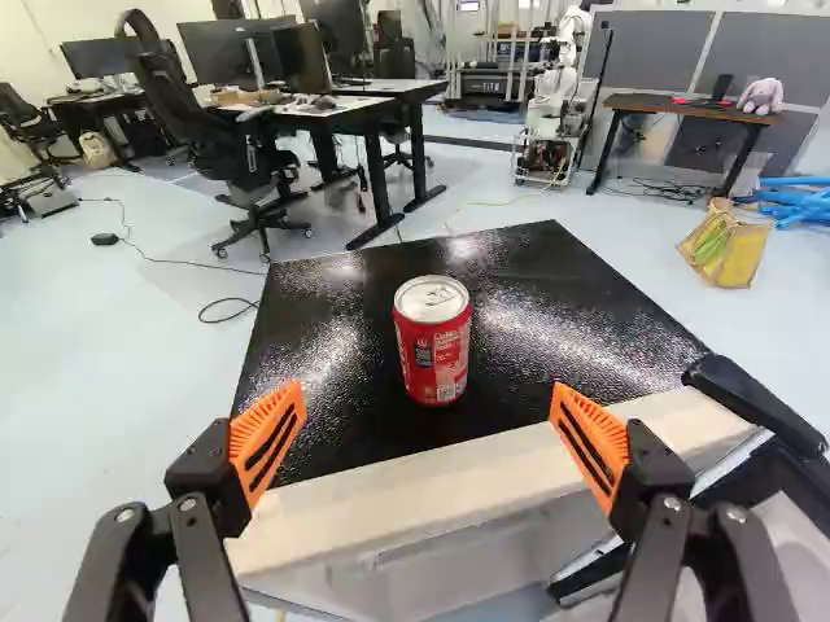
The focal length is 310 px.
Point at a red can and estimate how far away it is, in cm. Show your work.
Location: (433, 310)
Endpoints: (397, 340), (468, 340)
Size in pixels = 468 - 397 = 71 px
Physical size: about 5.3 cm
Distance = focal length * physical size / size in pixels = 310 * 5.3 / 71 = 23.1 cm
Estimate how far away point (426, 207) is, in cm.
253.9
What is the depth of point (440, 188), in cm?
272.5
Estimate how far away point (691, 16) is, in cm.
211.8
